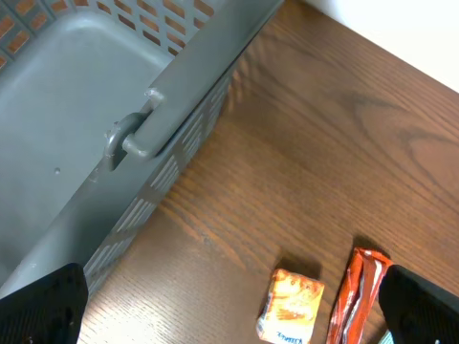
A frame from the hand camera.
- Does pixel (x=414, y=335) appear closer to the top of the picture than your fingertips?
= no
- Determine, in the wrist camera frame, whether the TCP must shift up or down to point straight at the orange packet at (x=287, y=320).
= down
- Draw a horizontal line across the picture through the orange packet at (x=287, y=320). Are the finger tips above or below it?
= above
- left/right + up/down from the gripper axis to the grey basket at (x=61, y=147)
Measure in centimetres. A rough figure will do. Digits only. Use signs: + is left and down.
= (+18, +5)
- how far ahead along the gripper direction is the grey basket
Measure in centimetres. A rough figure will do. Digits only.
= 23
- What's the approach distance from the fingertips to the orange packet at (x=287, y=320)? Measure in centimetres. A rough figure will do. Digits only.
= 15
